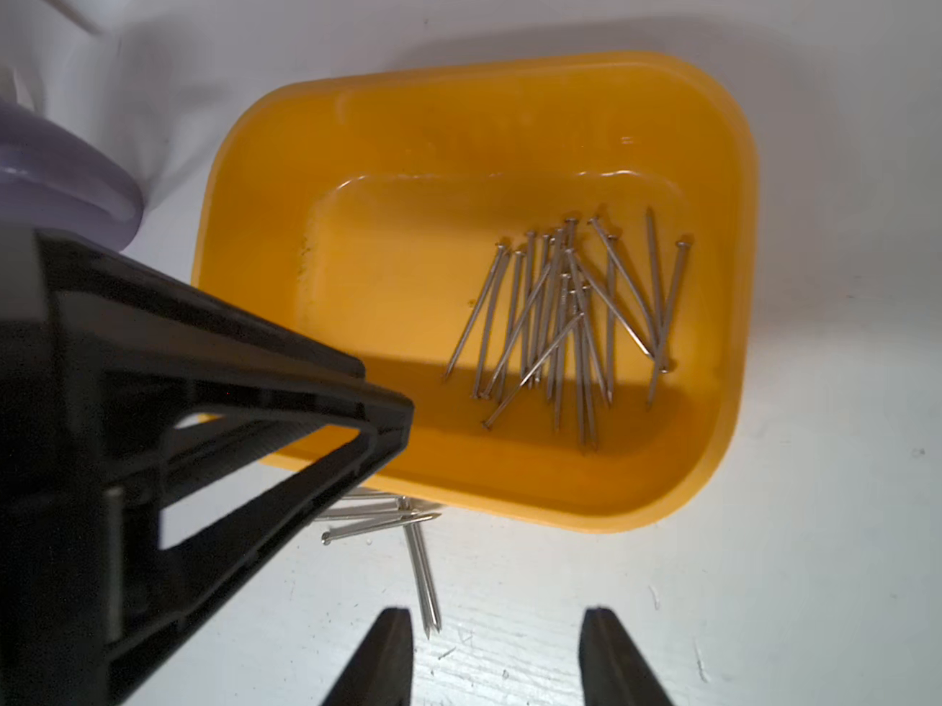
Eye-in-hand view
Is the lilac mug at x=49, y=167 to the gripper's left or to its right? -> left
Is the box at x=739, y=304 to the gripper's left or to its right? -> right
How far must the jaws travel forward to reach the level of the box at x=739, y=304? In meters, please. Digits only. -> 0.089
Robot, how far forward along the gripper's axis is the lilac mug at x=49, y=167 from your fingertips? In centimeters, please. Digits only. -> 22.1
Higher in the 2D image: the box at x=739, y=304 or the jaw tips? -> the box at x=739, y=304
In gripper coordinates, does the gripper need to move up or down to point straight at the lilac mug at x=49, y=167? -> up
